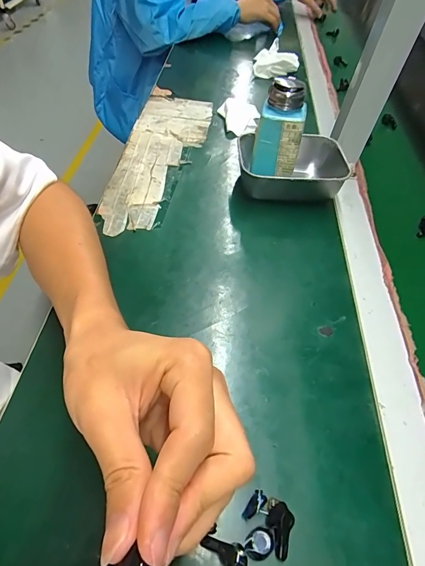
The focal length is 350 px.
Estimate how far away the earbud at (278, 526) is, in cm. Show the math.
Opposite edges: (285, 503), (275, 557)
Real size ~ 3.6 cm
Apparent size = sqrt((285 - 275)**2 + (557 - 503)**2) = 55 px
Depth = focal length * real size / apparent size = 350 * 3.6 / 55 = 22.9 cm
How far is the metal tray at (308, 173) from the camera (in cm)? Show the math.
Opposite edges: (239, 167), (349, 165)
Real size ~ 14.5 cm
Apparent size = sqrt((349 - 239)**2 + (167 - 165)**2) = 110 px
Depth = focal length * real size / apparent size = 350 * 14.5 / 110 = 46.1 cm
